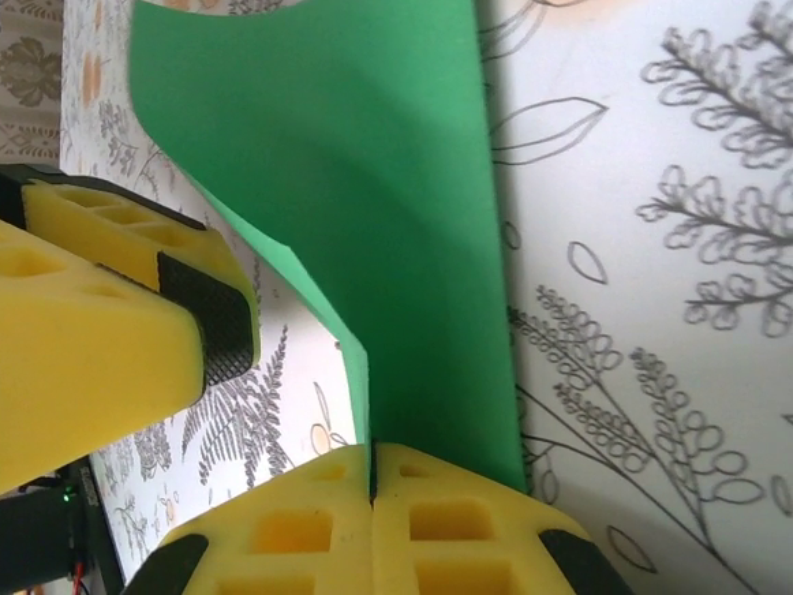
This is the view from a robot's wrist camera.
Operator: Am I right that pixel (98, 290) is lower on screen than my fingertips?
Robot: No.
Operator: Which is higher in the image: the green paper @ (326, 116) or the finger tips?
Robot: The green paper @ (326, 116).
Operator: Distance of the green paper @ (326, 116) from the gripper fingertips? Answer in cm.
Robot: 7.0 cm.
